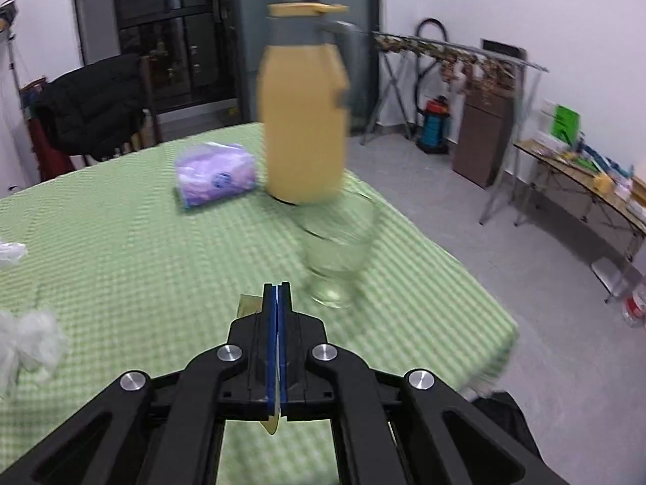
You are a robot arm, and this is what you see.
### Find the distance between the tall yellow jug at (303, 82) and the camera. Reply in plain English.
Close to 39.8 centimetres.

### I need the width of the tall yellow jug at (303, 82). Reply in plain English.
It measures about 13.7 centimetres.

